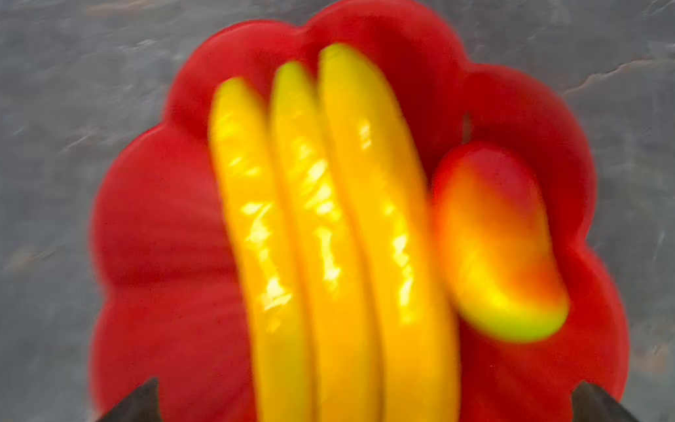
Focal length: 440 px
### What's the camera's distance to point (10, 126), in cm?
33.0

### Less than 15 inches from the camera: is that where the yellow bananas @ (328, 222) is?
yes

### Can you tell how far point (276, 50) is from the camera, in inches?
9.0

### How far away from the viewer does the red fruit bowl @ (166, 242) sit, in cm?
25.6

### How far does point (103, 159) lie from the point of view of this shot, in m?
0.306

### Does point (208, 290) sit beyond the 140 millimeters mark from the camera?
yes

